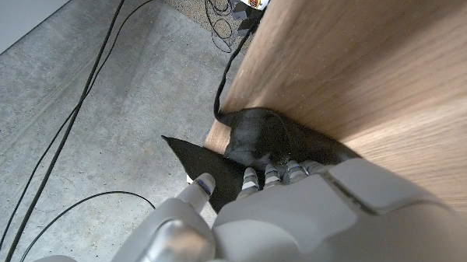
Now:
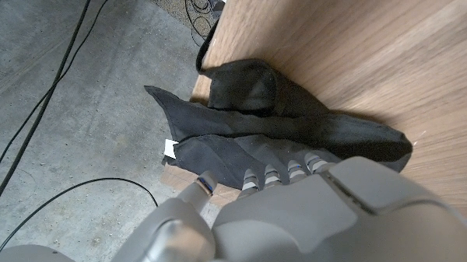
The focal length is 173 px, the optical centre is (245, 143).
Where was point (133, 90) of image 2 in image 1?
[158, 98]
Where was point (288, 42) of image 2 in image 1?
[340, 73]
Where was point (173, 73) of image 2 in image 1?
[195, 78]
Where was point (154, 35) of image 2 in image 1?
[176, 42]
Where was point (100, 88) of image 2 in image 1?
[129, 97]
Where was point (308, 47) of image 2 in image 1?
[369, 80]
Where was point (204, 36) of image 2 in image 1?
[224, 40]
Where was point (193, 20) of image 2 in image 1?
[213, 23]
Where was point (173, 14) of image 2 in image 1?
[194, 19]
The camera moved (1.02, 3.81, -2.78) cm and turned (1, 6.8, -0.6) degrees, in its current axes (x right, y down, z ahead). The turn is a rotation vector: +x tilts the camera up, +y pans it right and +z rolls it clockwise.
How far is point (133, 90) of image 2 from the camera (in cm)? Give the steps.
In image 1: (158, 98)
Lens distortion: small, but non-square pixels can throw off triangulation
Estimated depth ~ 83.6 cm
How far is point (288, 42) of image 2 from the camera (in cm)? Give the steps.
In image 1: (340, 73)
Lens distortion: small, but non-square pixels can throw off triangulation
Estimated depth ~ 13.7 cm
